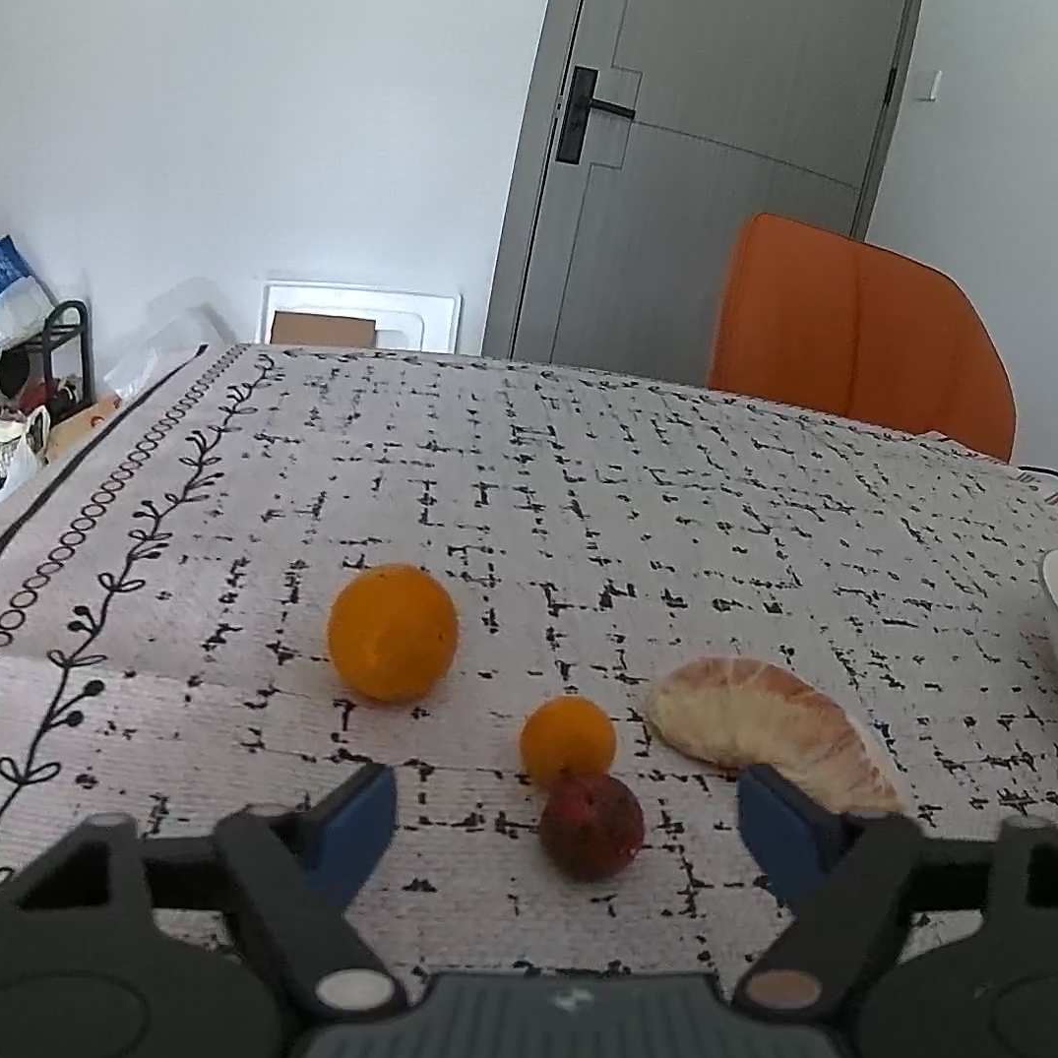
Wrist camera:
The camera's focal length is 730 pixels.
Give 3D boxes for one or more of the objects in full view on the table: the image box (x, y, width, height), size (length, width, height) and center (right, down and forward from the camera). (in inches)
dark red round fruit: [538, 774, 107, 108]; [0.9, 0.8, 0.7]; [0.5, 2.8, 6.4] in

